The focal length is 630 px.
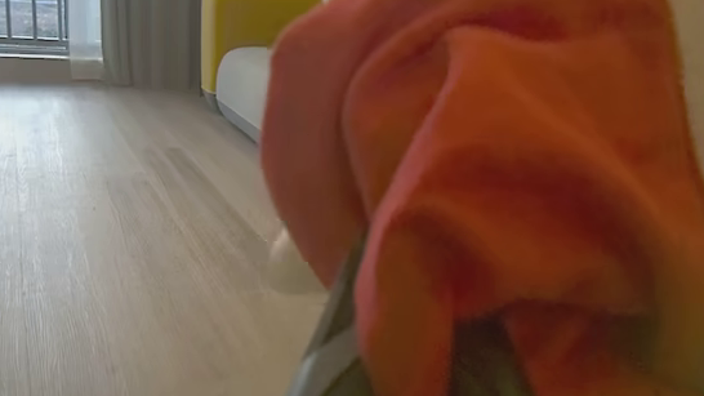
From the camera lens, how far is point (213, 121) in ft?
9.179

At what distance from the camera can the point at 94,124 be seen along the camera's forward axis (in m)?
2.605

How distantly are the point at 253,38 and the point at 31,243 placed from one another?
60.10 inches

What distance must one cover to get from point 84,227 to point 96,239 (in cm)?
7.8

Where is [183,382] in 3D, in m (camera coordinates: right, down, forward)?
(-0.272, 0.301, 1.086)

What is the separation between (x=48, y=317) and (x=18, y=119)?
160.8 centimetres

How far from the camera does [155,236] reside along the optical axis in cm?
164.1

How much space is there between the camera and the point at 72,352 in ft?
3.770

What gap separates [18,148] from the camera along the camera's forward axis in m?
2.227

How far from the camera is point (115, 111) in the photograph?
2848mm

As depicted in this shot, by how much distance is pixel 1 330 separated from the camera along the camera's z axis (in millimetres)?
1200

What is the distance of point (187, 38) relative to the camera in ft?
11.434

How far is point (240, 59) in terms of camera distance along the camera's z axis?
102.58 inches

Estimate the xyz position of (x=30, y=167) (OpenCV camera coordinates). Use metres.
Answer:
(-0.978, -0.097, 2.053)

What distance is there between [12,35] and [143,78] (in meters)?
0.630

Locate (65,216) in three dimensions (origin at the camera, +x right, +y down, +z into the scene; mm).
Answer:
(-729, 44, 1715)
